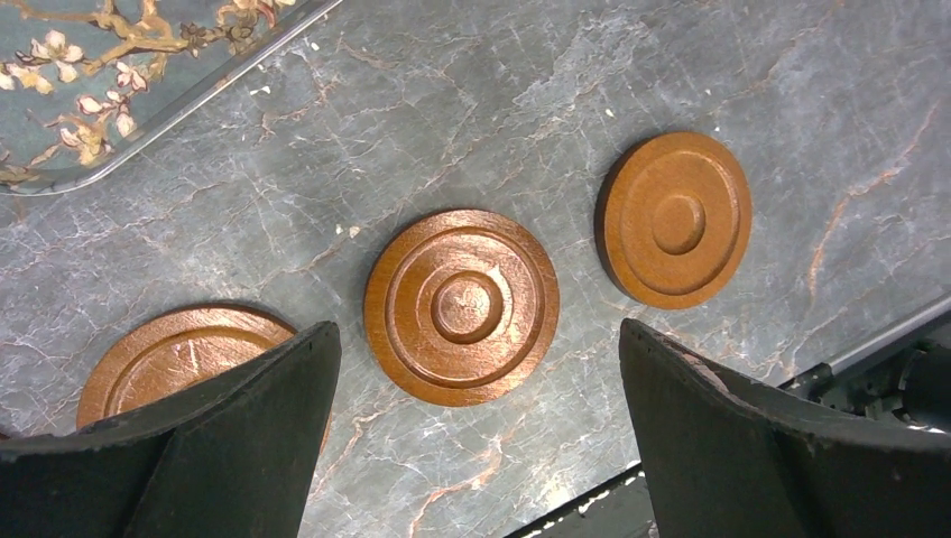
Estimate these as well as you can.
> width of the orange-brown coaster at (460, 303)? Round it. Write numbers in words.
eleven centimetres
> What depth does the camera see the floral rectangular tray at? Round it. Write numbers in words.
twenty-one centimetres
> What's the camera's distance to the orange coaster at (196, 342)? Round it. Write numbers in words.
twenty-three centimetres
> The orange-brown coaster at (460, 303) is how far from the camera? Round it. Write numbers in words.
twenty-seven centimetres
